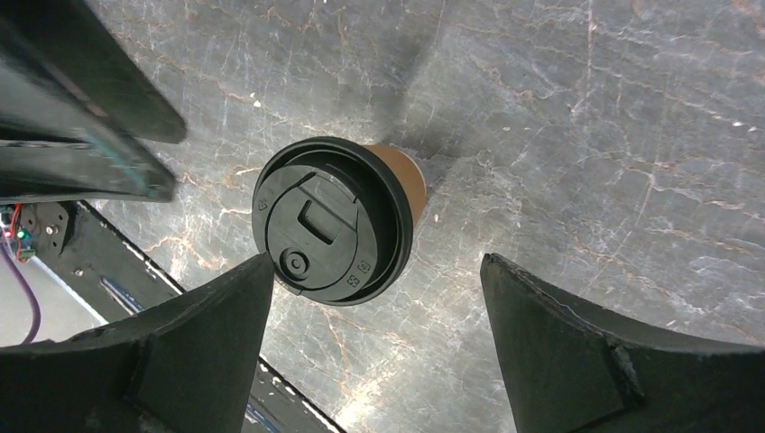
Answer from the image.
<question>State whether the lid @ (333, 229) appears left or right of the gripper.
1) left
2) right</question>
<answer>1)</answer>
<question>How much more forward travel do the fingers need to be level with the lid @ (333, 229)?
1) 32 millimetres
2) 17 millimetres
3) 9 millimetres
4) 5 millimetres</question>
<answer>1)</answer>
